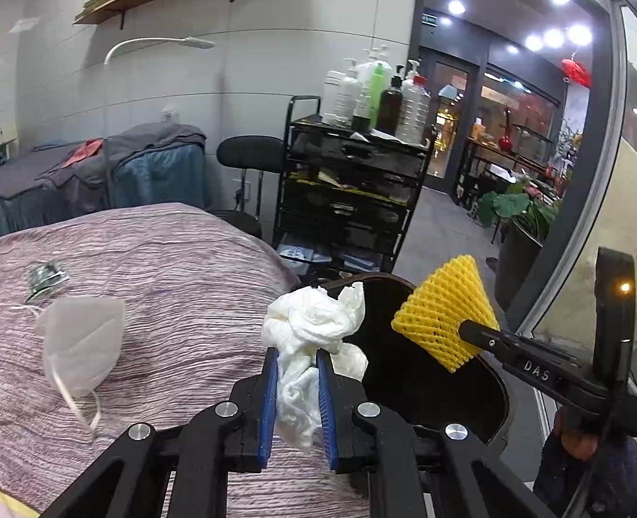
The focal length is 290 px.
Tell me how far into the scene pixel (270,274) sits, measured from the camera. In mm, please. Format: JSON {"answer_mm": 324}
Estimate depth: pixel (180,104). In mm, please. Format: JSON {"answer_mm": 1095}
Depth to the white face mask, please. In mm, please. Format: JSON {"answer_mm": 164}
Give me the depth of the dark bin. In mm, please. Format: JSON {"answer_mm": 409}
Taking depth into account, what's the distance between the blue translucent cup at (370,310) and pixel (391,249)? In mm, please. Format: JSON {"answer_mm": null}
